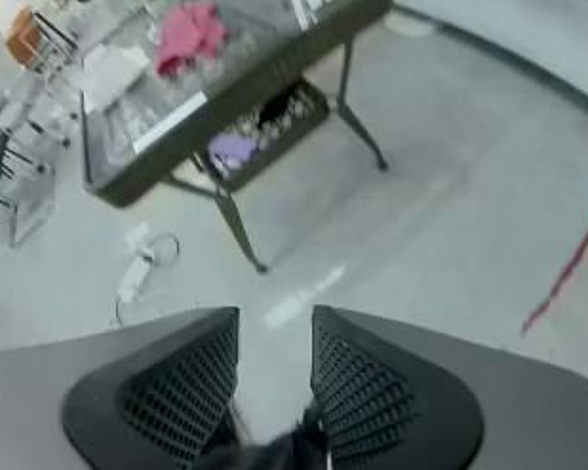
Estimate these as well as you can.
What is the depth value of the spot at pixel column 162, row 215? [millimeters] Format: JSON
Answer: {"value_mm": 1162}
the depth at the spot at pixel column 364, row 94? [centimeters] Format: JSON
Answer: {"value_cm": 105.3}
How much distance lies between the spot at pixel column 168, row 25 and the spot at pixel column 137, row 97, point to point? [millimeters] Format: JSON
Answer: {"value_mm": 176}
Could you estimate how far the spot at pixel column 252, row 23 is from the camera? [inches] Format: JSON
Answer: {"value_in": 15.9}
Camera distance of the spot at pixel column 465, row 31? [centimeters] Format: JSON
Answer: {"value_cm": 99.2}
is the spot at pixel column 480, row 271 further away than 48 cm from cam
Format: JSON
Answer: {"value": true}
